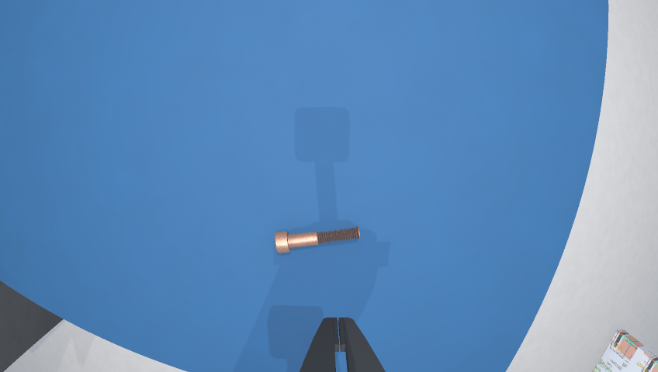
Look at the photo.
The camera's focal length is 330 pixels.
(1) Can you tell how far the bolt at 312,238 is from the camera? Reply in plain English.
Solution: Roughly 10.8 inches from the viewpoint.
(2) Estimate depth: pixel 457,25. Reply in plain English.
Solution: I'd say 10.1 inches.
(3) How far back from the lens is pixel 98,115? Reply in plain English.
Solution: That's 10.4 inches.
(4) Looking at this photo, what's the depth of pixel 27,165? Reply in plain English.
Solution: It's about 10.7 inches away.
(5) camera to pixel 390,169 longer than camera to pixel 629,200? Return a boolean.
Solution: False
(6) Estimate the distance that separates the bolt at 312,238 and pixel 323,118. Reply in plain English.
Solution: About 4.0 inches.
